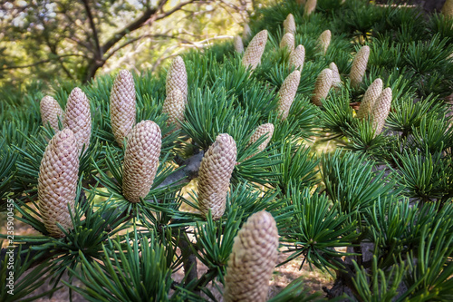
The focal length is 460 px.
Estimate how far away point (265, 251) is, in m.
0.246
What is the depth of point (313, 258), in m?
0.324
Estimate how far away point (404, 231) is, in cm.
32.2
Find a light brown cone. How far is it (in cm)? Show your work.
Pixel: (58, 181)
Endpoints: (53, 236), (64, 129)
Span in the image = sqrt((64 - 53)^2 + (236 - 129)^2) = 108 px
True span ≈ 6.8 cm
Distance = focal length * true span / span in the image = 460 * 6.8 / 108 = 29.0 cm
